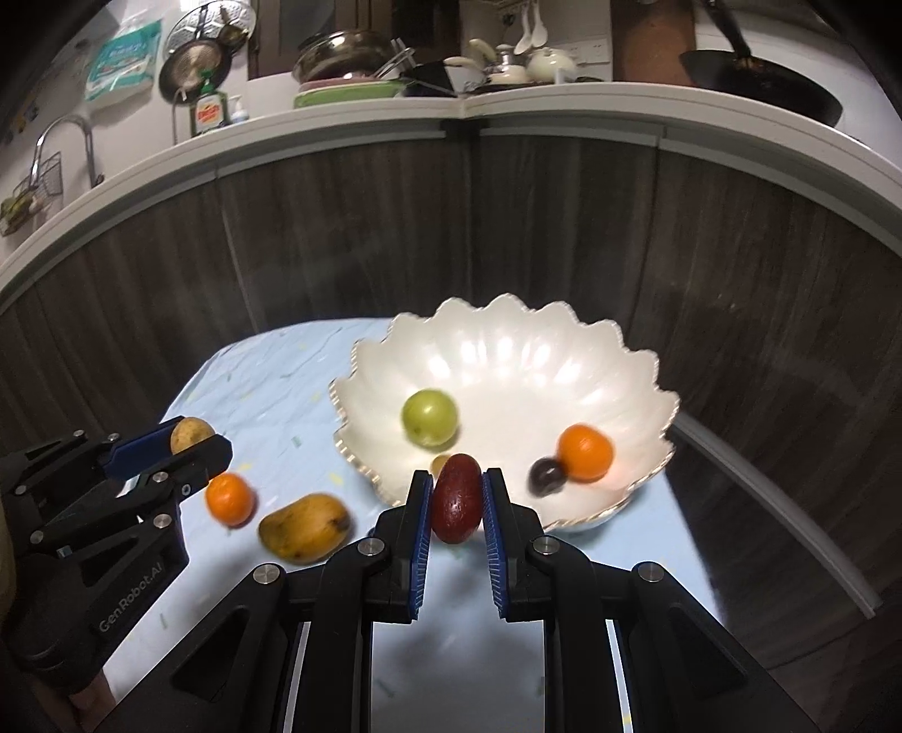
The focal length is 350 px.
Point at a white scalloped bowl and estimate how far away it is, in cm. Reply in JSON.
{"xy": [521, 372], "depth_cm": 37.0}
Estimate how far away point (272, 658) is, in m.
0.043
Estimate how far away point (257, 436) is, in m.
0.316
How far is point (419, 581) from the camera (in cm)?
7.0
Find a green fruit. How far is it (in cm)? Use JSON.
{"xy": [430, 413], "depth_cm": 27.4}
